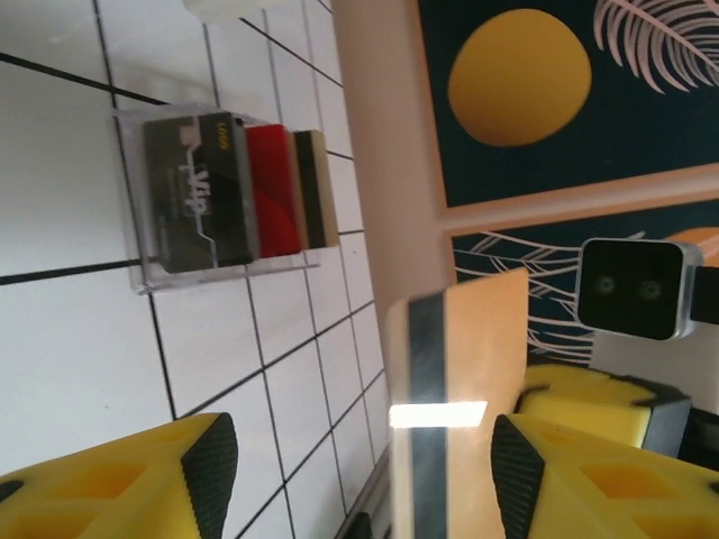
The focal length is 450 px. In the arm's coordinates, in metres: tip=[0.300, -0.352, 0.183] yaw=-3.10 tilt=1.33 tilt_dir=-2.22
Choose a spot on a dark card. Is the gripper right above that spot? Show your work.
Dark card: at (197, 191)
Where the gripper would land: left of the image
Offset right in the image ≈ 0.080 m
Offset up in the image ≈ 0.138 m
Image right, in the arm's axes = (cos(yaw), sin(yaw)) = (cos(-3.10), sin(-3.10)) = (-0.999, -0.042)
Image up, in the arm's axes = (-sin(yaw), cos(yaw)) = (0.042, -0.999)
Move = offset right × image right + offset up × image up = 0.080 × (-0.999, -0.042) + 0.138 × (0.042, -0.999) = (-0.074, -0.141) m
Goal = tip + move = (0.300, -0.352) + (-0.074, -0.141) = (0.226, -0.493) m
Length of the move = √((-0.074)² + (-0.141)²) = 0.159 m
Lined up (within 0.02 m)? 0.159 ≥ 0.02, so no
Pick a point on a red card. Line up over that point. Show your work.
Red card: at (272, 185)
Where the gripper would land: left of the image
Offset right in the image ≈ 0.121 m
Offset up in the image ≈ 0.161 m
Image right, in the arm's axes = (cos(yaw), sin(yaw)) = (cos(-3.10), sin(-3.10)) = (-0.999, -0.042)
Image up, in the arm's axes = (-sin(yaw), cos(yaw)) = (0.042, -0.999)
Move = offset right × image right + offset up × image up = 0.121 × (-0.999, -0.042) + 0.161 × (0.042, -0.999) = (-0.114, -0.166) m
Goal = tip + move = (0.300, -0.352) + (-0.114, -0.166) = (0.186, -0.518) m
Length of the move = √((-0.114)² + (-0.166)²) = 0.201 m
Lined up to begin with (within 0.02 m)? 0.201 ≥ 0.02, so no
